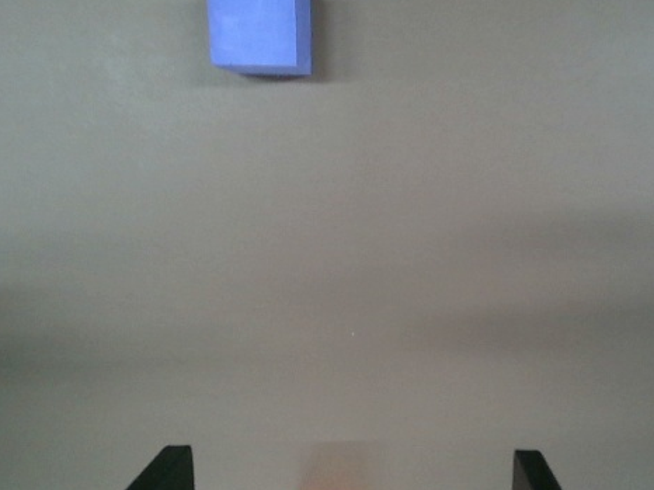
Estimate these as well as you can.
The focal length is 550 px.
Q: which way to slide the blue block seen at (x=260, y=13) so it lines up with the gripper, left or right in the photo?
A: right
Q: Would the fingertips overshoot the blue block seen at (x=260, y=13) if the gripper advanced 50 cm? Reply YES or NO.
A: YES
